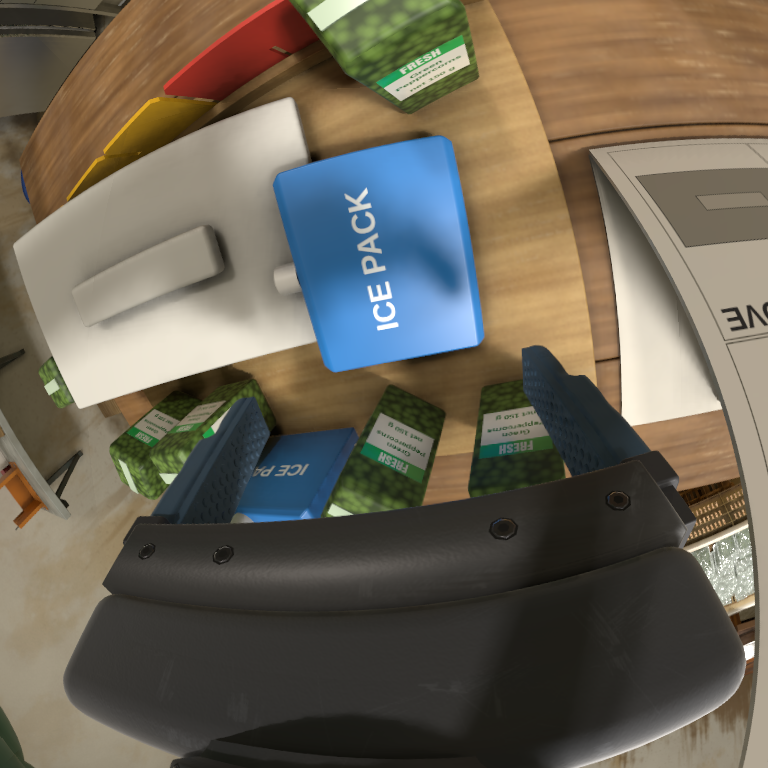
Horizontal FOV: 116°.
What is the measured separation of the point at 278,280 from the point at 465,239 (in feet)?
0.35

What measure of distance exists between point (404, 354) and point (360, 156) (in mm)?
115

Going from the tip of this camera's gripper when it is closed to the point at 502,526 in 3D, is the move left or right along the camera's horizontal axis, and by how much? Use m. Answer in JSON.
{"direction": "right", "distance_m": 0.018}

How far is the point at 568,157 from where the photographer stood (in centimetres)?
17.1

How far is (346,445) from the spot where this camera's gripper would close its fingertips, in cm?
13.9

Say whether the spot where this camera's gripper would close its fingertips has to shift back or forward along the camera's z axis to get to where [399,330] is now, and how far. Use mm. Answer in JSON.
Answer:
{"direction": "forward", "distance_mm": 62}

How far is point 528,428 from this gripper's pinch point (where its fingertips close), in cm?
8.7

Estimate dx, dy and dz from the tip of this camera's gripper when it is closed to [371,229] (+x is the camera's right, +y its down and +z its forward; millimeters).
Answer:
(-8, -85, 35)

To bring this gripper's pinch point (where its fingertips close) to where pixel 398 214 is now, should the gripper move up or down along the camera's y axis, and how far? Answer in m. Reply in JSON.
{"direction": "up", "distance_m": 0.092}

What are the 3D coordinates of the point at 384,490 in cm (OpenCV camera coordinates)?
(0.0, 5.6, 19.2)

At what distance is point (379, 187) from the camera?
0.18m

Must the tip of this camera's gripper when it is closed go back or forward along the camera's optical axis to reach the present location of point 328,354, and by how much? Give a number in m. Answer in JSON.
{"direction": "forward", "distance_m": 0.070}

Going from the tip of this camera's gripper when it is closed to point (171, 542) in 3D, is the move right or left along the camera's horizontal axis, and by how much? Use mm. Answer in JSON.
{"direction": "left", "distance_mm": 46}

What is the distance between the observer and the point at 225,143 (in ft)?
0.59

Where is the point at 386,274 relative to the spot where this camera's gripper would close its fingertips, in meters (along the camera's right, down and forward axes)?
(0.000, -0.063, 0.047)

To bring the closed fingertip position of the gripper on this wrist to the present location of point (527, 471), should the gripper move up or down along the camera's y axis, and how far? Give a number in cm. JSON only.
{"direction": "down", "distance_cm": 3.7}

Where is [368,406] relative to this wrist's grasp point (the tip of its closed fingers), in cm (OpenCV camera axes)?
(-1.3, 1.3, 13.7)

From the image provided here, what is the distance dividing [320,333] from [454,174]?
4.60 inches

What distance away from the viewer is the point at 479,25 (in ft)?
0.45

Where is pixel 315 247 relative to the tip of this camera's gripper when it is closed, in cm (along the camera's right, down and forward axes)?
(-3.9, -7.8, 4.1)
